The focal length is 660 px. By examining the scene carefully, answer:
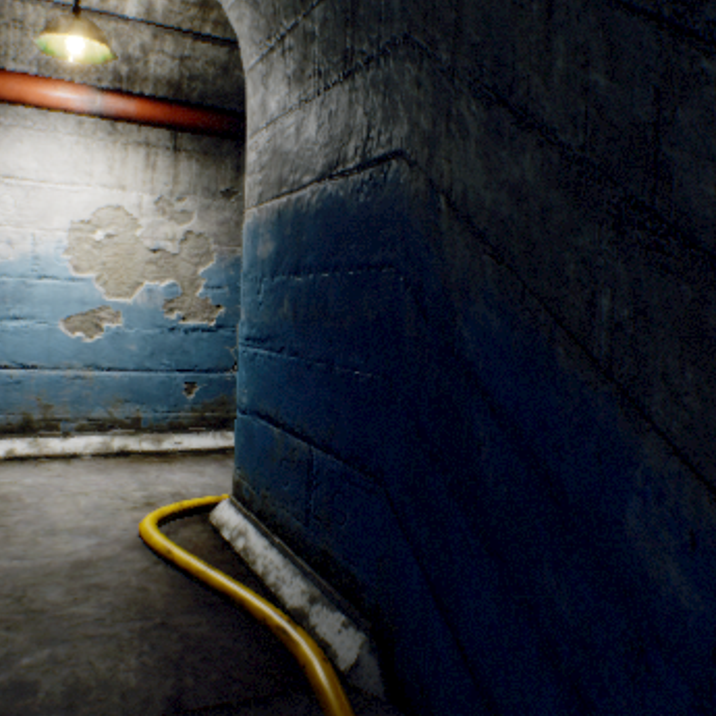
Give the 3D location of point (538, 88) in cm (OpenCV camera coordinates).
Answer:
(39, -58, 145)

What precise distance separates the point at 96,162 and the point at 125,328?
1.20m

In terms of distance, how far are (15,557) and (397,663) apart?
5.94ft

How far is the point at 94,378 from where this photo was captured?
15.5 ft

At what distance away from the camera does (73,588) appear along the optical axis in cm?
254

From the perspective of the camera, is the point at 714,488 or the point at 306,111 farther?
the point at 306,111

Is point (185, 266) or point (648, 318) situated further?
point (185, 266)

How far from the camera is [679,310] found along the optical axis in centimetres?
115

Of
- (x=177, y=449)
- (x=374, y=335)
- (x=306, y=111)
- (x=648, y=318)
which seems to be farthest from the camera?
(x=177, y=449)

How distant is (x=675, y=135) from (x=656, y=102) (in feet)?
0.25

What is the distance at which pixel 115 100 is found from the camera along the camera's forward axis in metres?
4.37

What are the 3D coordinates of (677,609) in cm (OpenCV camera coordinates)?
(53, 42, 115)

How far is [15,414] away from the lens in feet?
14.8

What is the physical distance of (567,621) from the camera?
1.36 meters

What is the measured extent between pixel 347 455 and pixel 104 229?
10.8 ft

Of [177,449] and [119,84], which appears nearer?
[119,84]

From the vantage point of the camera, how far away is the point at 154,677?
1.97 metres

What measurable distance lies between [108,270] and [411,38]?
3.45 meters

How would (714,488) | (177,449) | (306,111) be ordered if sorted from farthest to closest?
1. (177,449)
2. (306,111)
3. (714,488)

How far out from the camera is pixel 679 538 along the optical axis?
3.75ft

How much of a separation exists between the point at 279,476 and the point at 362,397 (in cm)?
81

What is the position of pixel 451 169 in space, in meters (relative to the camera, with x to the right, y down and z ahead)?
(0.24, -0.49, 1.73)

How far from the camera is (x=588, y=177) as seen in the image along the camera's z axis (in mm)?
1324
